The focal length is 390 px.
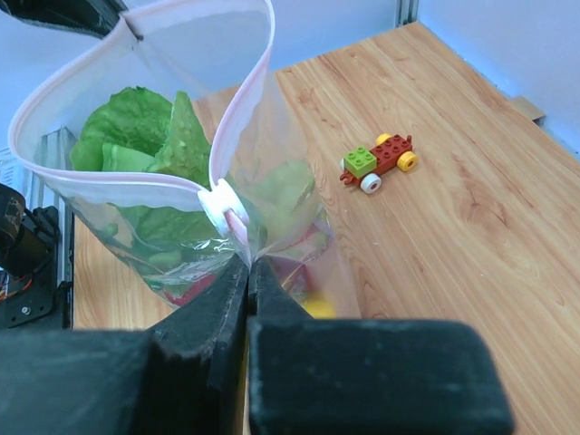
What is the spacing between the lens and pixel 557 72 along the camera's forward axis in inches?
21.47

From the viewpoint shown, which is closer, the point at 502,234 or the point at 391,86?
the point at 502,234

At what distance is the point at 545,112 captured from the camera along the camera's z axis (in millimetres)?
589

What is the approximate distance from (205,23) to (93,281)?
43.9 centimetres

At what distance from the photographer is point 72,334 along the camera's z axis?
1.31 inches

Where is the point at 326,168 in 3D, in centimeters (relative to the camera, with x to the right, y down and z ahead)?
(5.5, -7.5, 59.2)

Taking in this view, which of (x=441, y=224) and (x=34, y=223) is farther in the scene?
(x=34, y=223)

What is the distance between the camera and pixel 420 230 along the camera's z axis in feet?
1.67

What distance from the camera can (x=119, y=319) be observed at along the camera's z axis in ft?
1.62

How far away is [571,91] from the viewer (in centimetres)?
53.7

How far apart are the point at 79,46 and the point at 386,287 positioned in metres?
0.64

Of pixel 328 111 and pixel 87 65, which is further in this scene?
pixel 328 111

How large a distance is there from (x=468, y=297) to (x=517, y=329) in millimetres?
55

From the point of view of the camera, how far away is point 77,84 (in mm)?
196

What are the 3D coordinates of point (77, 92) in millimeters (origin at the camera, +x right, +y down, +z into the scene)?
(-112, -66, 197)

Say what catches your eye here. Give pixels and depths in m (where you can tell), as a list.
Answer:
- white slider (223, 204): 0.123 m
- zipper (245, 101)

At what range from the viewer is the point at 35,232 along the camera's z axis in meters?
0.58

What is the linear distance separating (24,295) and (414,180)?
57.2 cm
